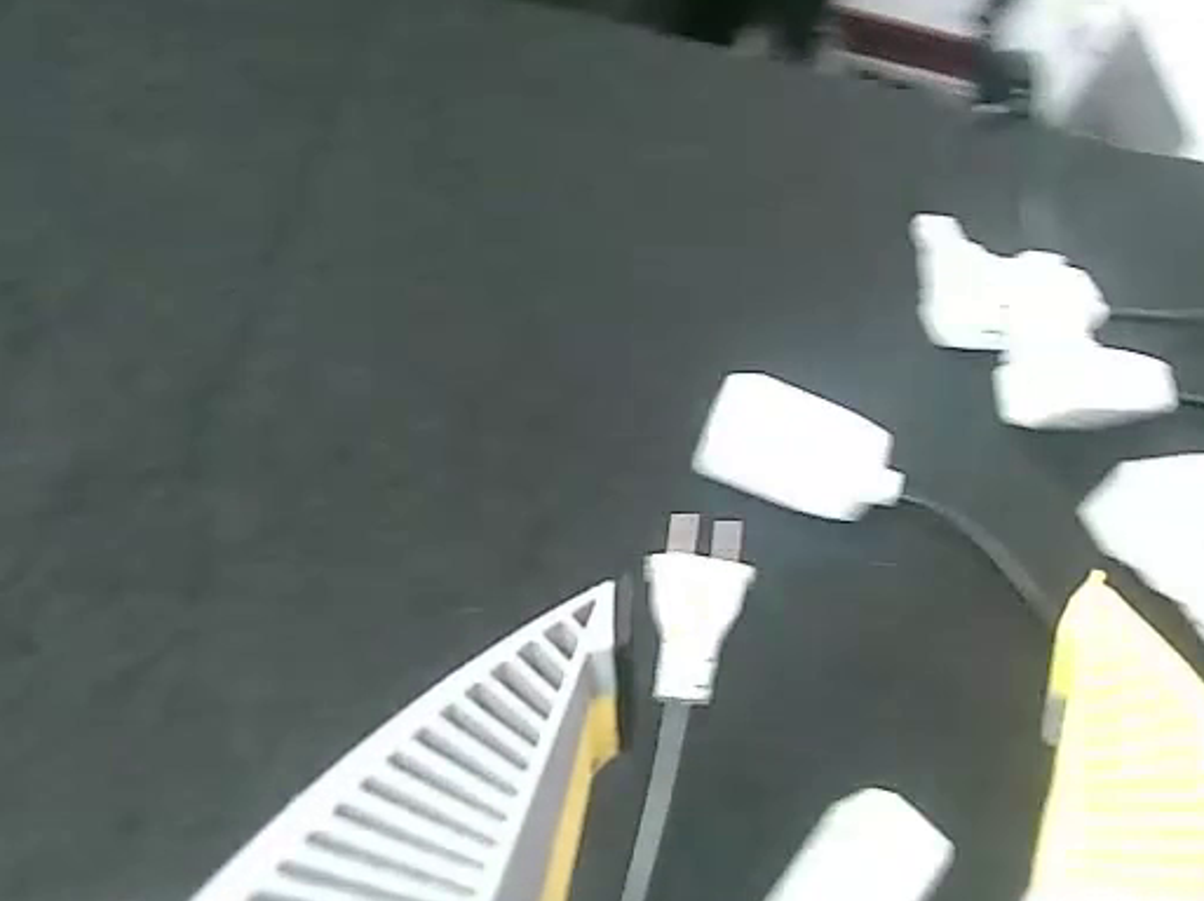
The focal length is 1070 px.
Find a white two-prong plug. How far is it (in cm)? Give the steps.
Location: (695, 590)
Opposite edges: (653, 608), (740, 608)
Apparent size = 740 − 653 = 87 px
True size ≈ 2.4 cm
Depth = focal length × true size / apparent size = 1070 × 2.4 / 87 = 29.5 cm
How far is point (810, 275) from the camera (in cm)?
38.2
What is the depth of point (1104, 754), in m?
0.098
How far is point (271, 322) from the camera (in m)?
0.313
